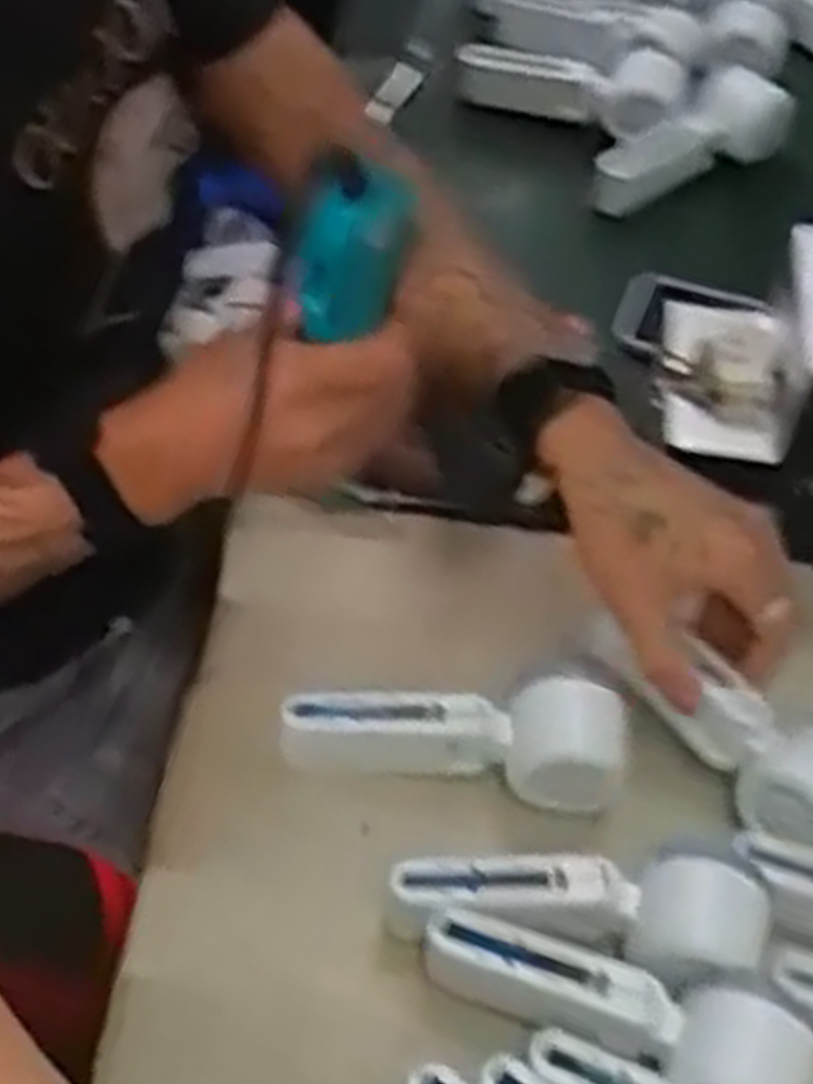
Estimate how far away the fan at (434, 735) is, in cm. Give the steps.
Endpoints: (284, 701), (627, 758)
Real size: about 17.4 cm
Apparent size = sqrt((627 - 284)^2 + (758 - 701)^2) = 348 px
Focal length: about 1420 px
Distance = focal length * real size / apparent size = 1420 * 17.4 / 348 = 71.0 cm
